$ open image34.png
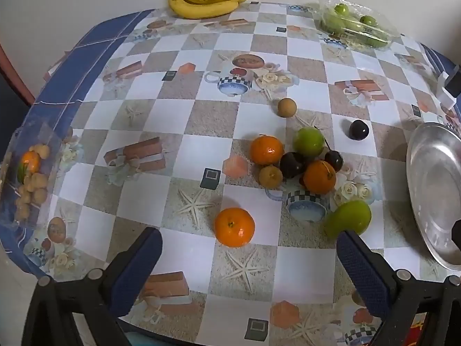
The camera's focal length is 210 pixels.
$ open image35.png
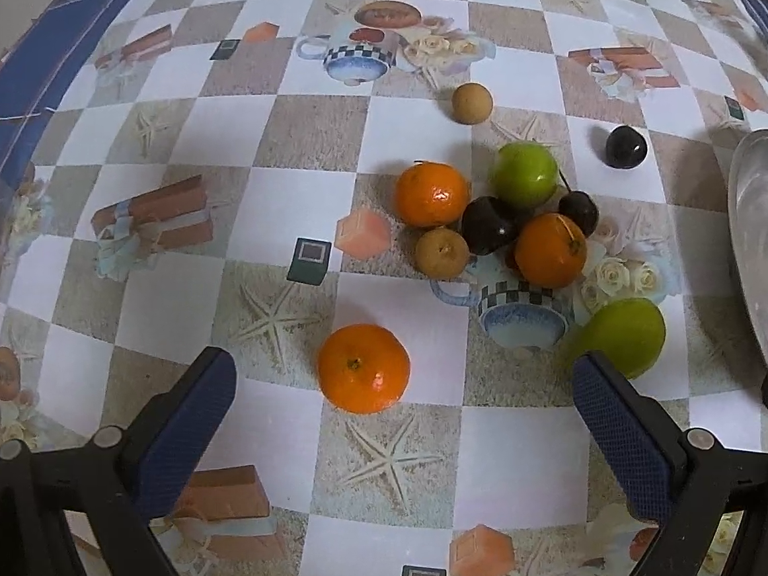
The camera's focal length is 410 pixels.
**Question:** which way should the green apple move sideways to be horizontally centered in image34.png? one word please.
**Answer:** Left.

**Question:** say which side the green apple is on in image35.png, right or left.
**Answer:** Right.

